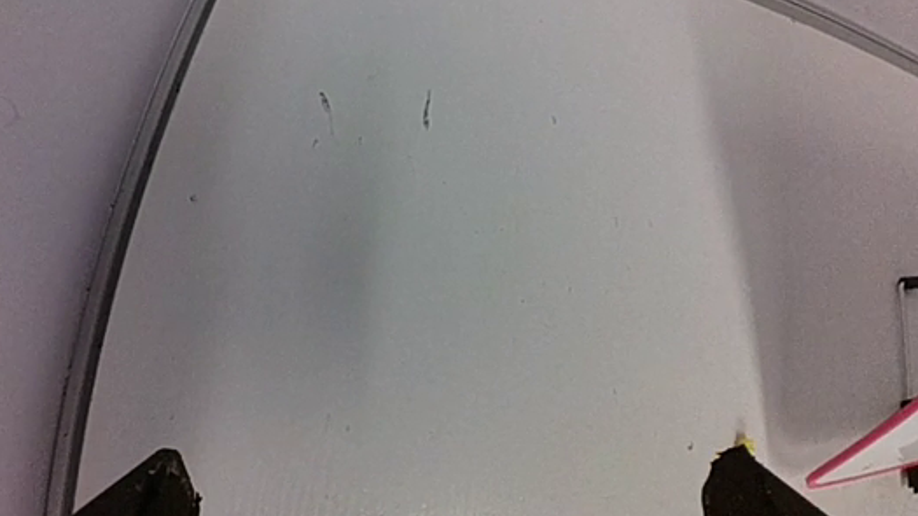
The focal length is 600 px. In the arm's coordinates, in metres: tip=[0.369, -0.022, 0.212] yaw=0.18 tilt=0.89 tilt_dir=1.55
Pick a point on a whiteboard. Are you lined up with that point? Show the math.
Whiteboard: at (511, 226)
Going straight down, the gripper lands at: (361, 450)
Offset right in the image: about 0.083 m
Offset up in the image: about 0.128 m
Image right, in the arm's axes = (cos(yaw), sin(yaw)) = (cos(0.18), sin(0.18)) = (0.984, 0.179)
Image up, in the arm's axes = (-sin(yaw), cos(yaw)) = (-0.179, 0.984)
Move = offset right * image right + offset up * image up = 0.083 * (0.984, 0.179) + 0.128 * (-0.179, 0.984) = (0.059, 0.141) m
Goal = tip + move = (0.369, -0.022) + (0.059, 0.141) = (0.428, 0.119) m
Distance to move = sqrt(0.059^2 + 0.141^2) = 0.153 m
Lined up (within 0.02 m)? 0.153 >= 0.02, so no
